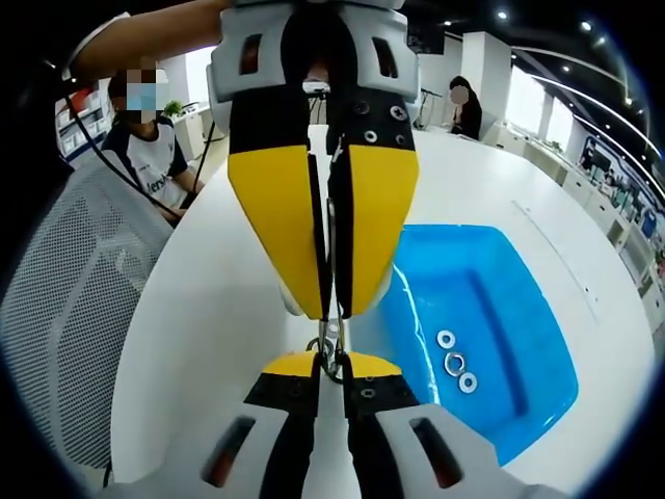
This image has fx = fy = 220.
**Question:** From the camera, how far is the spot at pixel 513,265?
Options: 0.255 m | 0.138 m | 0.074 m
**Answer:** 0.138 m

**Question:** Looking at this photo, is the spot at pixel 453,295 or the spot at pixel 411,372 farther from where the picture was taken?
Options: the spot at pixel 411,372 | the spot at pixel 453,295
**Answer:** the spot at pixel 453,295

**Question:** Which is farther out, the spot at pixel 479,193 or the spot at pixel 472,156?
Options: the spot at pixel 479,193 | the spot at pixel 472,156
**Answer:** the spot at pixel 472,156

**Question:** Tell me if the spot at pixel 178,233 is nearer to the camera than 0.12 m.
Options: Yes | No
**Answer:** No

**Question:** How far away from the viewer does the spot at pixel 200,337 sit?
Options: 0.140 m | 0.066 m
**Answer:** 0.140 m

